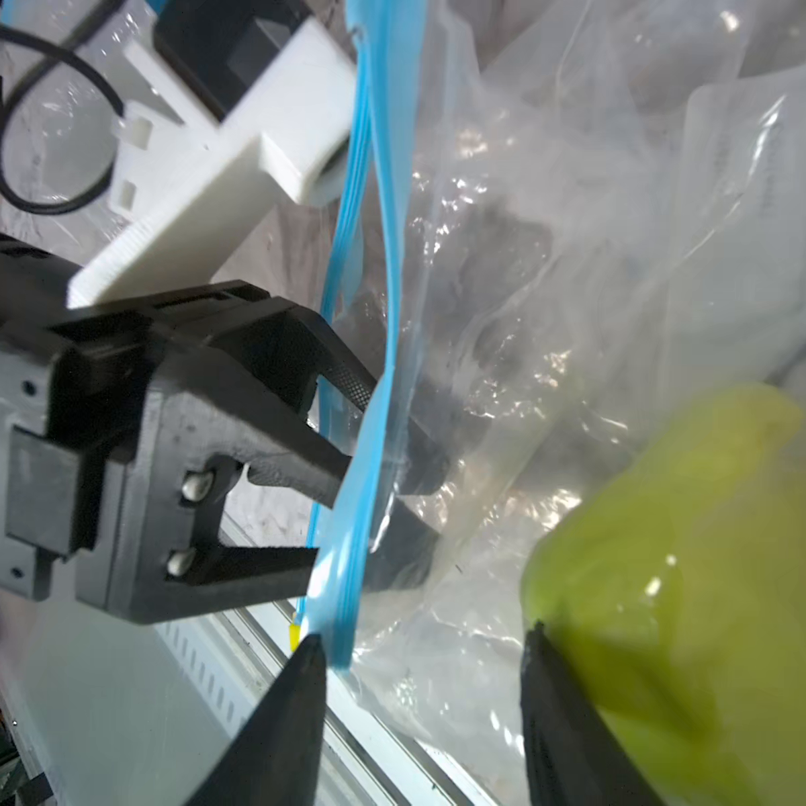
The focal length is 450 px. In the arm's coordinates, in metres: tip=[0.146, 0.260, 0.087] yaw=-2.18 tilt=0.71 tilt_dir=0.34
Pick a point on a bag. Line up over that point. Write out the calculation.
Bag: pixel (591, 246)
Going straight down, the gripper lands at: (550, 544)
Offset right in the image ≈ 0.011 m
Offset up in the image ≈ 0.092 m
Image right, in the arm's axes = (cos(yaw), sin(yaw)) = (cos(-2.18), sin(-2.18)) = (-0.572, -0.820)
Image up, in the arm's axes = (-sin(yaw), cos(yaw)) = (0.820, -0.572)
Move = offset right × image right + offset up × image up = 0.011 × (-0.572, -0.820) + 0.092 × (0.820, -0.572) = (0.069, -0.062) m
Goal = tip + move = (0.146, 0.260) + (0.069, -0.062) = (0.215, 0.198) m
Length of the move = √(0.069² + (-0.062)²) = 0.093 m
Lined up to begin with (within 0.02 m)? 0.093 ≥ 0.02, so no
